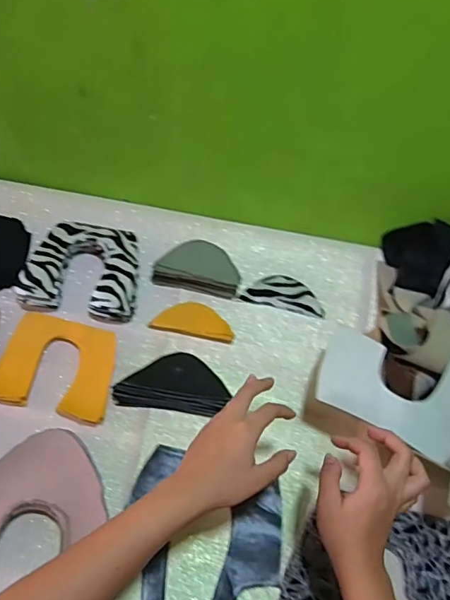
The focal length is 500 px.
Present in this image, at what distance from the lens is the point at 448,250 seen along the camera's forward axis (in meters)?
0.71

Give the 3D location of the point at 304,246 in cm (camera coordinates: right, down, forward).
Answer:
(11.0, -6.1, 79.8)

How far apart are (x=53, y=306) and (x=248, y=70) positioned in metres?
0.36

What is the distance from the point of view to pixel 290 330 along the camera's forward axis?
2.308 feet

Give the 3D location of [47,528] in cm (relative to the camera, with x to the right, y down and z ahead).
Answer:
(-21.6, 28.2, 54.4)

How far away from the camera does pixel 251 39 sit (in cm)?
57.0

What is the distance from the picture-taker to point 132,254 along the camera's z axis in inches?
27.97

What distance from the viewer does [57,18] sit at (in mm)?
606

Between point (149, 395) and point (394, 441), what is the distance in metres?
0.28

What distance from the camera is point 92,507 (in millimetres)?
522

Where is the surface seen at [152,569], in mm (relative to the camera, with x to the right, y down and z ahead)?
(-82, 313, 517)

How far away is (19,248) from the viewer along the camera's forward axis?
2.431 feet

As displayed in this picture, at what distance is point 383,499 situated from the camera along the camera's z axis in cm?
42.9

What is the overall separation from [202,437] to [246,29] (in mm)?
398

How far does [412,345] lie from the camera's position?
1.884ft

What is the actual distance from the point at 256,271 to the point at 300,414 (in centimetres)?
21.8
